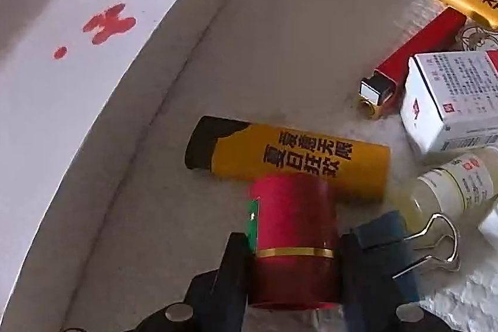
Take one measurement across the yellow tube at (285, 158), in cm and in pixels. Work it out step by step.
Actual size ≈ 7.7 cm
Opposite edges: (188, 141), (388, 176)
Apparent size = √((388 - 188)² + (176 - 141)²) = 203 px
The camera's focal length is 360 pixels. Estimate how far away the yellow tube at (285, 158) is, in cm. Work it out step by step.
Depth = focal length · actual size / apparent size = 360 · 7.7 / 203 = 13.7 cm
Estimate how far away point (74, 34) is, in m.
0.196
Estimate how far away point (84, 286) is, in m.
0.124
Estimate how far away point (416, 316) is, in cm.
7.6
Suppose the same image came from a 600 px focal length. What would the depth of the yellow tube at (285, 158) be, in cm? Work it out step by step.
Depth = focal length · actual size / apparent size = 600 · 7.7 / 203 = 22.8 cm
